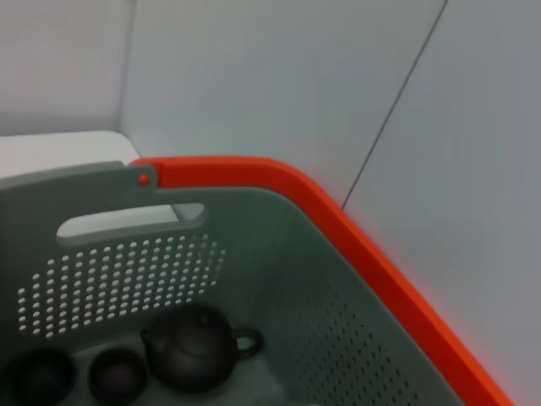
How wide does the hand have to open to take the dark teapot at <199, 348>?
Roughly 7.2 cm

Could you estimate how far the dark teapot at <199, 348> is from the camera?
Roughly 42.3 cm

